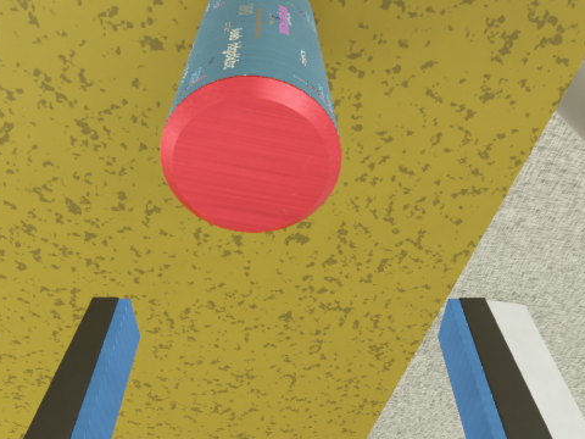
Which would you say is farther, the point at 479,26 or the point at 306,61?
the point at 479,26

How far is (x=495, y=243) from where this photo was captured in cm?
146.0

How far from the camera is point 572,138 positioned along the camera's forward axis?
4.122 feet

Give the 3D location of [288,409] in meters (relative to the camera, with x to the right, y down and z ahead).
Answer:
(-0.004, 0.171, 0.462)

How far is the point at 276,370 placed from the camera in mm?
425

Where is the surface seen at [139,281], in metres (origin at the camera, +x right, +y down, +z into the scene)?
(-0.107, 0.043, 0.358)

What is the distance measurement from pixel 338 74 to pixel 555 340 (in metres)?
1.780

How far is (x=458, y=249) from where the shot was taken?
1.146ft

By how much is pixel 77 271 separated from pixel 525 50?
30.7 cm

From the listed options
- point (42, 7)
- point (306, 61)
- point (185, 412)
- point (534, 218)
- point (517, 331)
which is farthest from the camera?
point (517, 331)

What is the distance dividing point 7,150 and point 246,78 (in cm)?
21.7

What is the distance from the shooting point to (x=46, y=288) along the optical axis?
35.9 cm

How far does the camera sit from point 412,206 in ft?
1.068

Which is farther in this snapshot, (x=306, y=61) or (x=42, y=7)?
(x=42, y=7)

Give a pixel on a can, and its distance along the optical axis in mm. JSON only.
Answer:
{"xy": [252, 118], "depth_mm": 137}

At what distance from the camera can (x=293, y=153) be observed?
0.473 feet

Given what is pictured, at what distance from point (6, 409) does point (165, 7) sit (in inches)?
15.06

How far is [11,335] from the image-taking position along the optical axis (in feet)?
1.275
